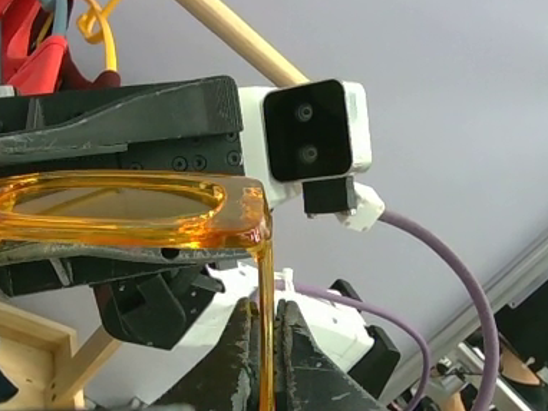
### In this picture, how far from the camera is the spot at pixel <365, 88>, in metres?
It's about 0.759 m away.

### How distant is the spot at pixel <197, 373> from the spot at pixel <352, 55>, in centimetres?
About 69.9 cm apart.

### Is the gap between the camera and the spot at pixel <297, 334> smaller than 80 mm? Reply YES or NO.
NO.

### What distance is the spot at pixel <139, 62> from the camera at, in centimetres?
Looks like 73.9 cm.

